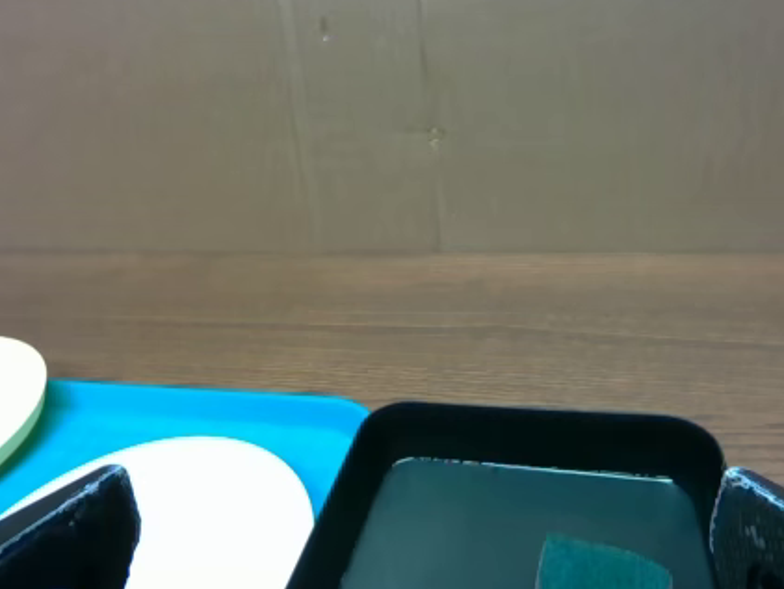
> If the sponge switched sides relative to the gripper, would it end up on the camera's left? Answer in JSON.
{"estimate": "yes"}
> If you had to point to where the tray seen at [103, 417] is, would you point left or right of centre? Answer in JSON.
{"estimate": "left"}
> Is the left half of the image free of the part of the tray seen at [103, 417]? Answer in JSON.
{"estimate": "no"}
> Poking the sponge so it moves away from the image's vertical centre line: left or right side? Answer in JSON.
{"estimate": "left"}
